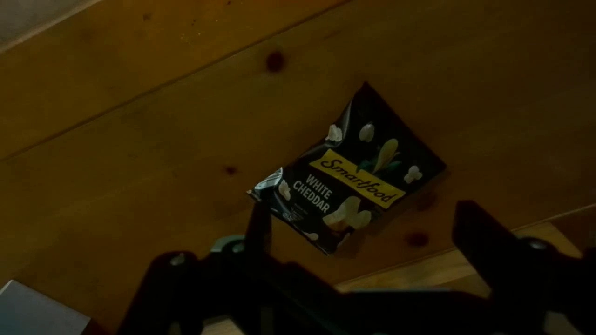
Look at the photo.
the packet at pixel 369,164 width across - 0.147m
